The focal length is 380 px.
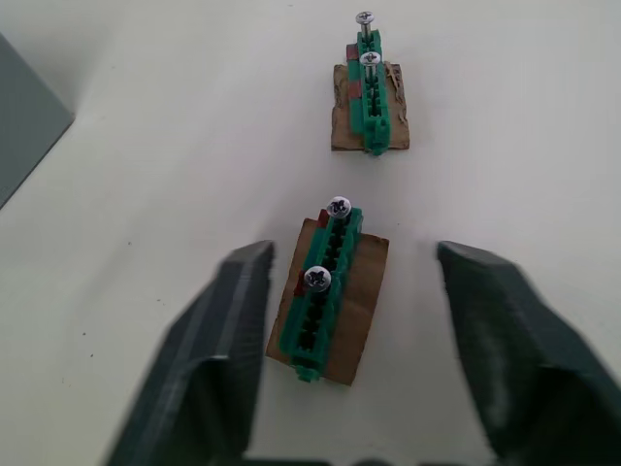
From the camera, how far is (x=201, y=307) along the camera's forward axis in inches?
2.70

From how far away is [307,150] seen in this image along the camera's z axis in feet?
0.454

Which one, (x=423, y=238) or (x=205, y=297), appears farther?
(x=423, y=238)

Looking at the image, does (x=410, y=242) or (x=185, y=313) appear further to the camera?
(x=410, y=242)

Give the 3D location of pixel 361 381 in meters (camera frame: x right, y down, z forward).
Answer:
(0.014, 0.041, 0.101)

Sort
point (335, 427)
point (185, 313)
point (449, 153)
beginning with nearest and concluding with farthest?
point (185, 313), point (335, 427), point (449, 153)

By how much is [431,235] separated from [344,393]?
0.054m

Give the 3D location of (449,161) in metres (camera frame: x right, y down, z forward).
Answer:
(0.048, -0.023, 0.130)

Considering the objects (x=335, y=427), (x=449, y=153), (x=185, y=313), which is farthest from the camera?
(x=449, y=153)

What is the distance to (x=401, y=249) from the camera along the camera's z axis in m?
0.118

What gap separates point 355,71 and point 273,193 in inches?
2.24

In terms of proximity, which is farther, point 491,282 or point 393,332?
point 393,332

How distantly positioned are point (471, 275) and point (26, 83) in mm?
167

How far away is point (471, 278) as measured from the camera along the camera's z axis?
8.1 cm

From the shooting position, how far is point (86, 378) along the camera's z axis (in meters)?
0.109

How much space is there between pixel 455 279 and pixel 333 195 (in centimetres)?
5.4

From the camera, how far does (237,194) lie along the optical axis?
0.132m

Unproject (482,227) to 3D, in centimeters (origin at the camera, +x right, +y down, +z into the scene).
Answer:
(5.4, 0.0, 11.8)

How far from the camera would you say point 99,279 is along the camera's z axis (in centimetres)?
12.2

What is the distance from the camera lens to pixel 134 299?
0.118 m

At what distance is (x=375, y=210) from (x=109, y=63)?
0.137m

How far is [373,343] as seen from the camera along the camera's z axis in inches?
4.14

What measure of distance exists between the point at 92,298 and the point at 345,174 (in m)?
0.092
